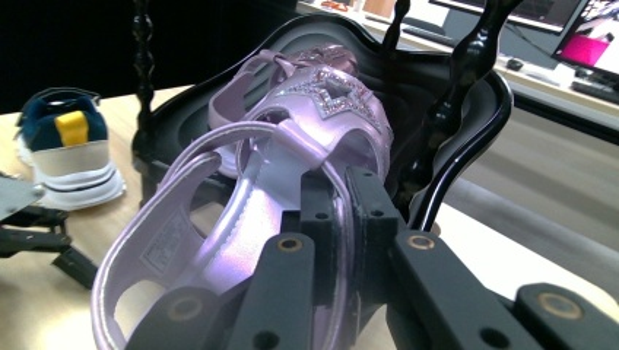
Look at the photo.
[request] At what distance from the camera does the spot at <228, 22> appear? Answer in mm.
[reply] about 1484 mm
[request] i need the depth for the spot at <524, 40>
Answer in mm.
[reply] about 1445 mm
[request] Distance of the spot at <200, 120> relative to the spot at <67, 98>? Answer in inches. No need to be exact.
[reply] about 7 in
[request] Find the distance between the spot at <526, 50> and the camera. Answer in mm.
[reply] about 1452 mm
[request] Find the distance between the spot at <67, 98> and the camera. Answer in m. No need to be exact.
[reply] about 0.36 m
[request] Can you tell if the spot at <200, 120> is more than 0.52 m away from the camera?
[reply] nope
